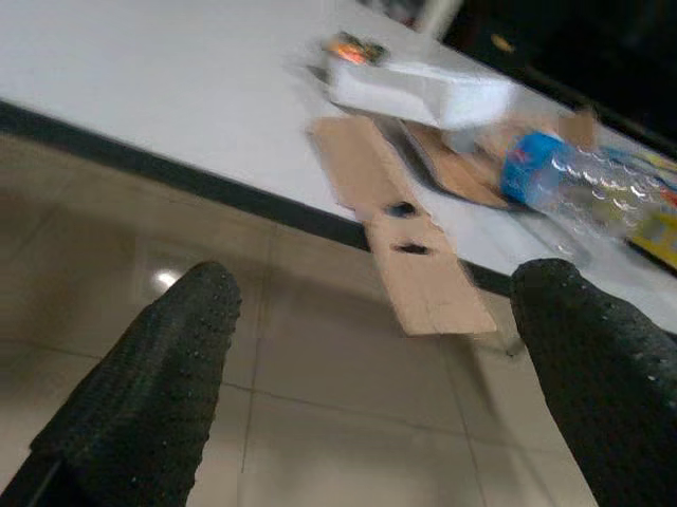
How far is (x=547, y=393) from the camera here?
0.085 meters

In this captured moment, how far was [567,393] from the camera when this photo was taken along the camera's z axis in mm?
78

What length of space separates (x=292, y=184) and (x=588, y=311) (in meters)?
0.154

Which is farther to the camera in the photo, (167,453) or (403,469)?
(403,469)

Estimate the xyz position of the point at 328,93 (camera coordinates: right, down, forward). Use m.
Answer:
(-0.008, -0.114, 0.304)

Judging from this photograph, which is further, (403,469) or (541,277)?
(403,469)

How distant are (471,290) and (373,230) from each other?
0.054 meters

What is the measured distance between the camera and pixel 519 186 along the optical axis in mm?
301

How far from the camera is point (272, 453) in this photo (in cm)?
78.5

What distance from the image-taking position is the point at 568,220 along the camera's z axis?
28.7 centimetres

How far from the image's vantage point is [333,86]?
31.4 cm

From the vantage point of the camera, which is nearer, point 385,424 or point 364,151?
point 364,151

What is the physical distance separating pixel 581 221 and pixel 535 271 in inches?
8.93

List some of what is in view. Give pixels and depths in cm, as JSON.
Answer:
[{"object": "overhanging cardboard strip", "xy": [397, 237], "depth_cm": 21.4}]

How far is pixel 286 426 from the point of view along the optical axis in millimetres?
826

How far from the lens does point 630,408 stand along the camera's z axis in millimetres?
61

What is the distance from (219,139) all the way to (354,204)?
73 mm

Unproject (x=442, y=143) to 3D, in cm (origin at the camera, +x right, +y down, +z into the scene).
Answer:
(7.2, -7.9, 30.5)
